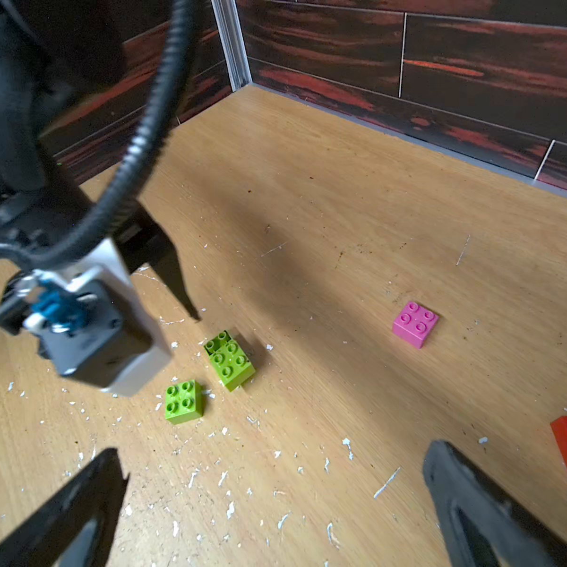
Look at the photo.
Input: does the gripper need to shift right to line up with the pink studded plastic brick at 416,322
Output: Yes.
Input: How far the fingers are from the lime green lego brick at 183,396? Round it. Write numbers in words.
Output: Twenty-five centimetres.
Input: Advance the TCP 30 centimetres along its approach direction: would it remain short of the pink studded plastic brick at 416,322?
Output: No.
